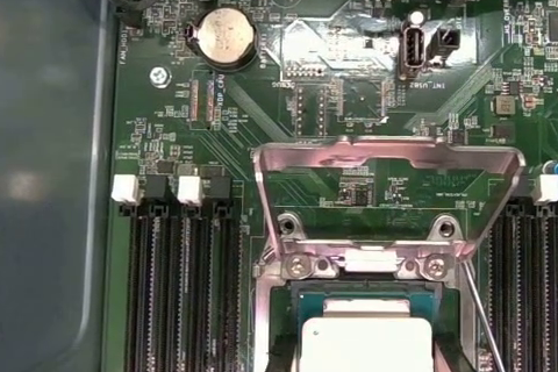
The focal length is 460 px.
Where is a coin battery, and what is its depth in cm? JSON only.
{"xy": [224, 35], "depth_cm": 16.1}
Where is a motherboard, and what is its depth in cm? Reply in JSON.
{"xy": [317, 98], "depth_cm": 16.7}
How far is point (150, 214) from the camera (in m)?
0.15
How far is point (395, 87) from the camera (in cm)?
16.8
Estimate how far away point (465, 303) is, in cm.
16.0
